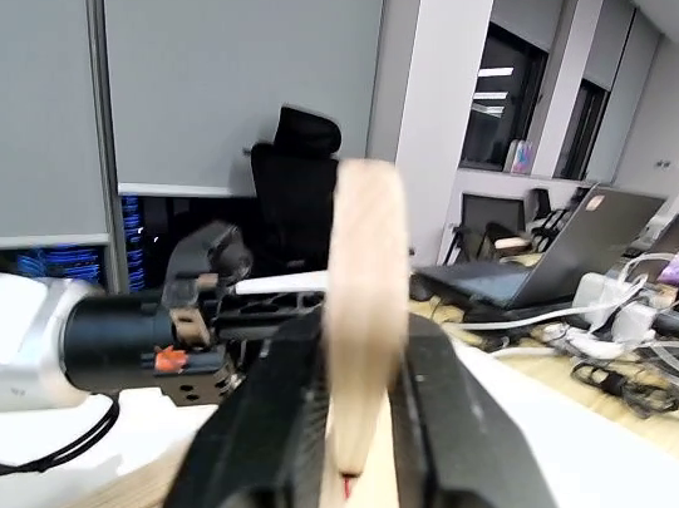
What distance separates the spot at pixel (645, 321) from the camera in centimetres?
About 57.0 cm.

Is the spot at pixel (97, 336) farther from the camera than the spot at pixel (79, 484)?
No.

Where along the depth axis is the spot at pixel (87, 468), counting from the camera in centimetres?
About 29.3 cm.

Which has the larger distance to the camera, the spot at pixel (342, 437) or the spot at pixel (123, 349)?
The spot at pixel (123, 349).

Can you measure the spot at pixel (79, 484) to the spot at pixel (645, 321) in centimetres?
About 74.2 cm.

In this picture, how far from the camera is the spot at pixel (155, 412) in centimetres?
About 36.4 cm.

